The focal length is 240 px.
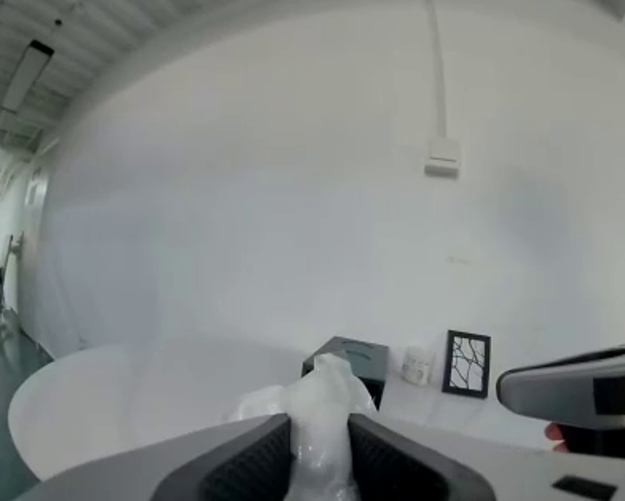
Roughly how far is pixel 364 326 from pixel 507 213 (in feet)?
1.584

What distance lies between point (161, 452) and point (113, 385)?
1.409 ft

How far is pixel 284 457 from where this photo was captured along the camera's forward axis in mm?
79

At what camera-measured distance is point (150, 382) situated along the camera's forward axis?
35.3 centimetres

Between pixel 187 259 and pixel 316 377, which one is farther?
pixel 187 259

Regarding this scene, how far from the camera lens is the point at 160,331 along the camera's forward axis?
810 mm

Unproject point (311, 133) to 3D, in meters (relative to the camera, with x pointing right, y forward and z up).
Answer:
(-0.004, 0.729, 0.362)

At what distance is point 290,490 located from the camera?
7.5cm

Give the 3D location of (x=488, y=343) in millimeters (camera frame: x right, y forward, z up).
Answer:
(435, 479, -214)

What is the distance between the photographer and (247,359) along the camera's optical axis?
54.5 cm

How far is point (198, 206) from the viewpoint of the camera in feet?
2.710

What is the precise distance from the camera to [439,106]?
62.3cm

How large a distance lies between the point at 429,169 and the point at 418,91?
276 mm

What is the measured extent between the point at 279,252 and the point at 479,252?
0.535 meters

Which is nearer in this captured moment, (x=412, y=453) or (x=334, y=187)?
(x=412, y=453)

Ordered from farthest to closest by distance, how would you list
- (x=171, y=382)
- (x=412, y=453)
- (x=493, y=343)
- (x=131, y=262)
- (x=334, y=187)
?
(x=131, y=262) > (x=334, y=187) > (x=493, y=343) > (x=171, y=382) > (x=412, y=453)

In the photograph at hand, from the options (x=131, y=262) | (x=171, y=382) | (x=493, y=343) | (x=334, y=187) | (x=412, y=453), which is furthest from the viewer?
(x=131, y=262)

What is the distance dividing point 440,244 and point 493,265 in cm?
14.6

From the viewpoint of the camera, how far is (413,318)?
558 millimetres

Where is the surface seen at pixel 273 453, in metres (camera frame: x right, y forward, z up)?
(-0.016, 0.073, -0.079)

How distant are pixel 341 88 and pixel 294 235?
0.502m

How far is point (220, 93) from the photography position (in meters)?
0.897

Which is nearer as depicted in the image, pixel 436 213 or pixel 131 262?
pixel 436 213
